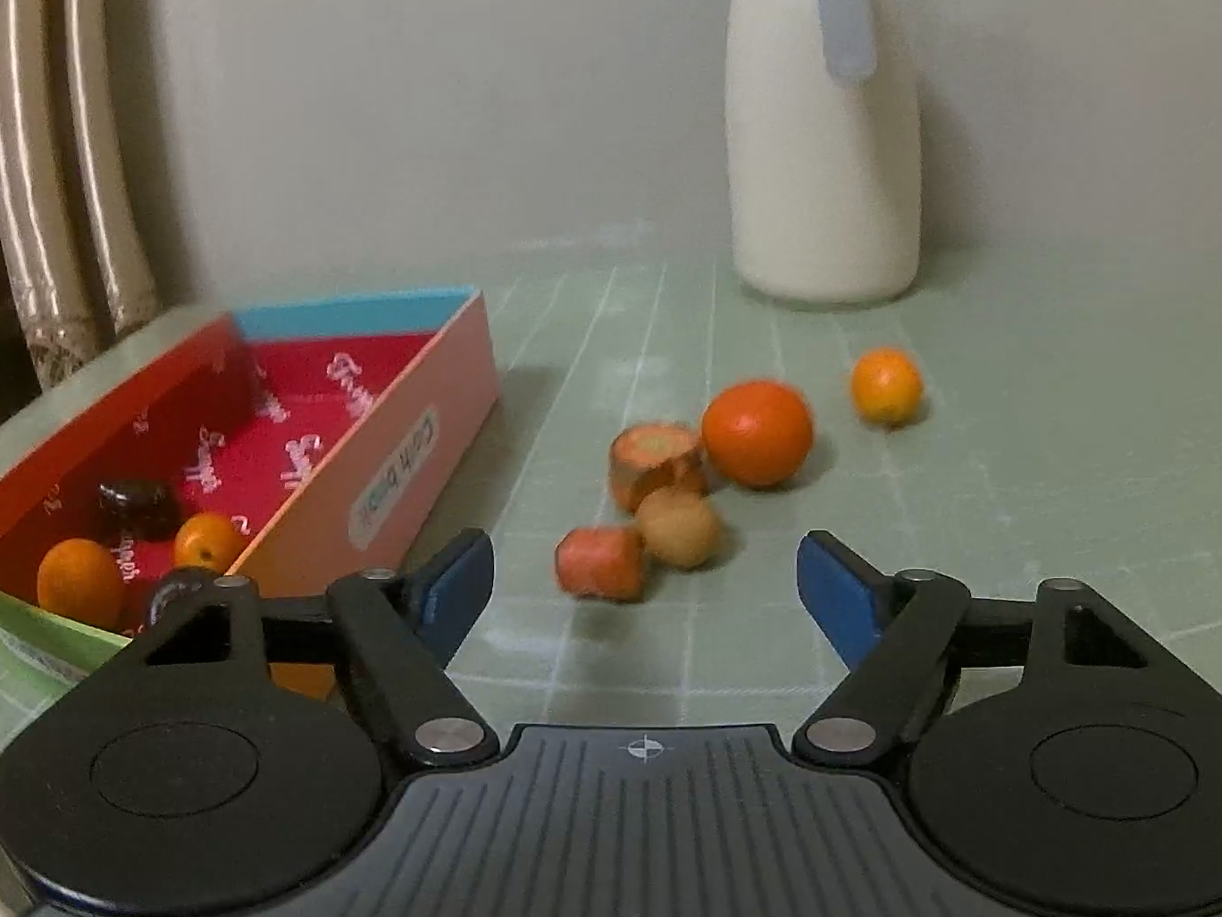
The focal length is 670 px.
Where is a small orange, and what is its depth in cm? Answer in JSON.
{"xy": [887, 385], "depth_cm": 26.7}
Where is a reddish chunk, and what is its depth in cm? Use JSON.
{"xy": [602, 563], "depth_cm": 19.1}
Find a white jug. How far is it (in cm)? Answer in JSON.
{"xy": [825, 121], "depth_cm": 35.6}
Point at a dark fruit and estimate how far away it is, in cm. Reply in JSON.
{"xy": [137, 506], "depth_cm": 22.2}
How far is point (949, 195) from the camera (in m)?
0.51
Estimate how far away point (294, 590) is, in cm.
15.6
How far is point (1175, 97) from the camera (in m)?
0.43
